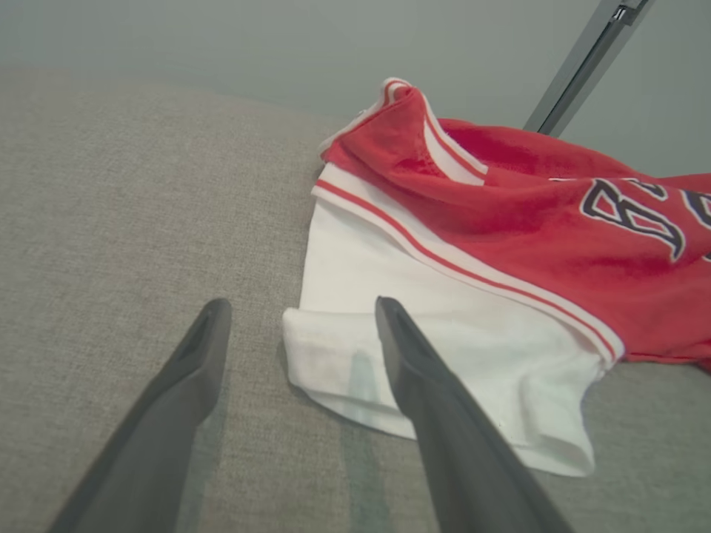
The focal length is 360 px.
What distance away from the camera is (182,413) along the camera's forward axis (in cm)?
6.9

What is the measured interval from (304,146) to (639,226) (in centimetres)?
20.1

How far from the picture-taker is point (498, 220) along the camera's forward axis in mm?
191

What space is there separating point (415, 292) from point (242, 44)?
499 millimetres

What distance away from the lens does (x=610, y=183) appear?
211mm

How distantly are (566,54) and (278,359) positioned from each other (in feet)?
2.07

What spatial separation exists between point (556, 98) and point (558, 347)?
1.902 ft

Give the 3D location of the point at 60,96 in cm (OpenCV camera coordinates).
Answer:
(-21.2, -12.3, 23.4)

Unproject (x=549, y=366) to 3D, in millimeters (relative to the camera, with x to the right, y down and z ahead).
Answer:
(75, 39, 153)

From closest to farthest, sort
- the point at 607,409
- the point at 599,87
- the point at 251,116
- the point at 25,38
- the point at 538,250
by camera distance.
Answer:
the point at 607,409
the point at 538,250
the point at 251,116
the point at 25,38
the point at 599,87

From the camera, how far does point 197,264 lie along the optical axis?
0.501ft

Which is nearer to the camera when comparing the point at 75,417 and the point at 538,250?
the point at 75,417

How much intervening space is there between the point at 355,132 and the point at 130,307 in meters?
0.12

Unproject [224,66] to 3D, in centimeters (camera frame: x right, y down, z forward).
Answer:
(-19.3, -29.5, 51.5)

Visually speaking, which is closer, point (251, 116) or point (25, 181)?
point (25, 181)

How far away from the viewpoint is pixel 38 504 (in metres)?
0.09

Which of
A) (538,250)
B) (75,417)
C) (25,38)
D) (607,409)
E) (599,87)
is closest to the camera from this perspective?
(75,417)

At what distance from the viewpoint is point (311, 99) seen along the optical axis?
56.2 cm

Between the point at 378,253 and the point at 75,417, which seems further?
the point at 378,253

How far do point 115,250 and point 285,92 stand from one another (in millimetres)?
480

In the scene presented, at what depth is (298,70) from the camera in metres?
0.53

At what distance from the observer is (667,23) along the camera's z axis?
52.8 cm

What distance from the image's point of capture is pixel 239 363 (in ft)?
0.42
